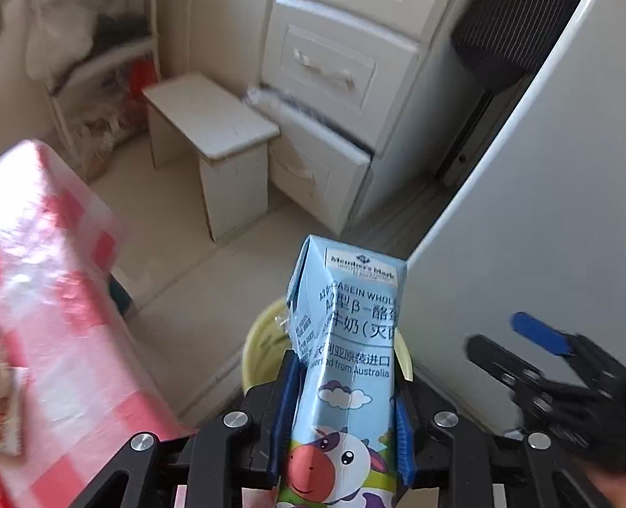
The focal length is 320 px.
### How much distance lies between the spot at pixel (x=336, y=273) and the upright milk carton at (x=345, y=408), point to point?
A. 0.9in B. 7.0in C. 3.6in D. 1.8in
D.

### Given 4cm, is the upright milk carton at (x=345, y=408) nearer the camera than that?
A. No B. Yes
A.

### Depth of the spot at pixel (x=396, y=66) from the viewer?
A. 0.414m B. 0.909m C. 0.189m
A.

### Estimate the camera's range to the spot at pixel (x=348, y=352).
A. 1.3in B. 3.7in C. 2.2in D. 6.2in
B.

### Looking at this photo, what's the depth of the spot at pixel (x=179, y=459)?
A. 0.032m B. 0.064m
B.

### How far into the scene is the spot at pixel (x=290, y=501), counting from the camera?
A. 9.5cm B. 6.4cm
B.

